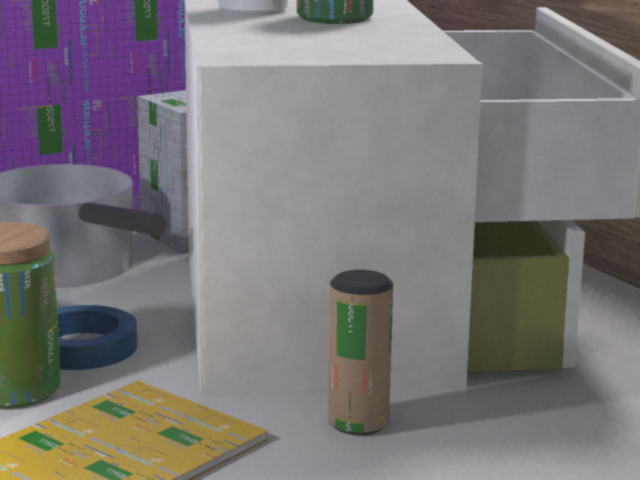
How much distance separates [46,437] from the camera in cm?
116.0

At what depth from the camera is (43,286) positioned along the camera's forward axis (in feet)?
3.982

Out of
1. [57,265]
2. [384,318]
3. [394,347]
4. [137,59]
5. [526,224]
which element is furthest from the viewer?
[137,59]

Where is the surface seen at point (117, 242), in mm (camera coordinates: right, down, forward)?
(-225, 3, 1552)

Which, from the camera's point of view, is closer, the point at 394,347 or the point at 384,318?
the point at 384,318

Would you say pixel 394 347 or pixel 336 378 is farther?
pixel 394 347

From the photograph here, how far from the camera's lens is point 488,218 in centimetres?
125.5

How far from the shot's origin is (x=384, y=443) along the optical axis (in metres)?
1.177

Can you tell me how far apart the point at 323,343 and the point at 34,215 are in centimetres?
40.9

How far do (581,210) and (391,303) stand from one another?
0.216 metres

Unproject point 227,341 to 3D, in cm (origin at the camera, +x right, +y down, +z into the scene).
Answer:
(-8.2, 9.0, 124.6)

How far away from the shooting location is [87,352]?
1312mm

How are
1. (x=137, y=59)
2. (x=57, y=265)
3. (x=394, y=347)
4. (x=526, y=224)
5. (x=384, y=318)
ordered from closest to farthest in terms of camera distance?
1. (x=384, y=318)
2. (x=394, y=347)
3. (x=526, y=224)
4. (x=57, y=265)
5. (x=137, y=59)

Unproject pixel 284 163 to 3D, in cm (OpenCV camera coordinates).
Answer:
(-3.0, -6.6, 120.1)

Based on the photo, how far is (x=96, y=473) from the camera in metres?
1.101

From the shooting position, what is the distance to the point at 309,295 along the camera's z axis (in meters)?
1.241

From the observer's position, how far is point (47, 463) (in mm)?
1116

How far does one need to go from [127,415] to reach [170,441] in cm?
6.4

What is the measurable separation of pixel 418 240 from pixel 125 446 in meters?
0.312

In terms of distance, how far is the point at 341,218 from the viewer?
48.13 inches

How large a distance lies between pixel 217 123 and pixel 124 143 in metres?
0.960

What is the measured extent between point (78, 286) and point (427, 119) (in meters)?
0.509

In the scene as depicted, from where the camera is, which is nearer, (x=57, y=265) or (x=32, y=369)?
(x=32, y=369)
